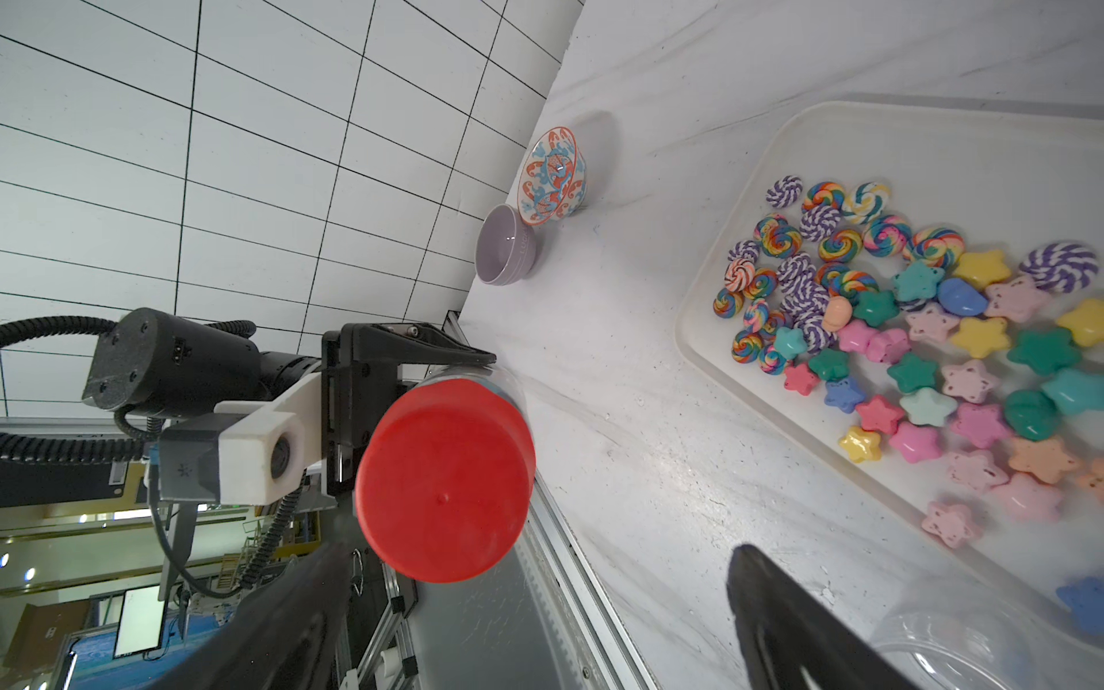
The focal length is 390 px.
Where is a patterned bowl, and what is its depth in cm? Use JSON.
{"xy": [554, 173], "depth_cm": 55.8}
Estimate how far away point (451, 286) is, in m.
0.785
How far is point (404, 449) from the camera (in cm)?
13.8
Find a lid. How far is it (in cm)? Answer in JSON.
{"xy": [446, 472], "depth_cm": 14.0}
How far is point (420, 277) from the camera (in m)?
0.742
